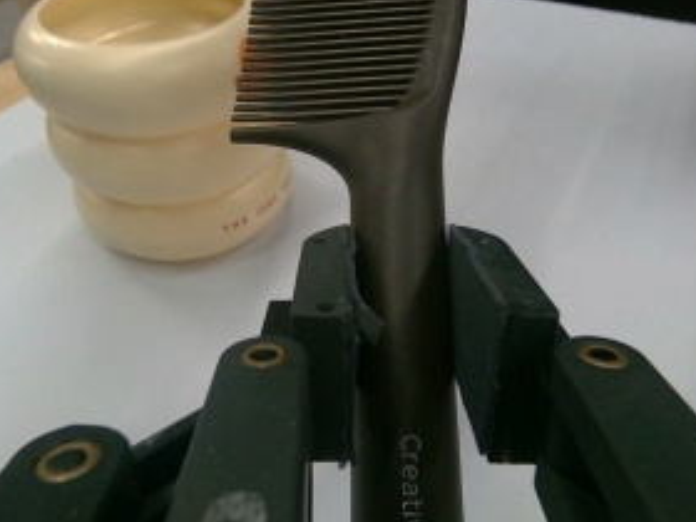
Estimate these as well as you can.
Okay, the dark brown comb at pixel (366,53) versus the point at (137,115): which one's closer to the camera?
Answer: the dark brown comb at pixel (366,53)
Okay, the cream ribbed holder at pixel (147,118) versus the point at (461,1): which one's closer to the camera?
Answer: the point at (461,1)
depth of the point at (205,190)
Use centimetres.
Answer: 22.1 cm
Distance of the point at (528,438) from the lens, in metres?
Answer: 0.082 m
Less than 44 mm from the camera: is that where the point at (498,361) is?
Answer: no
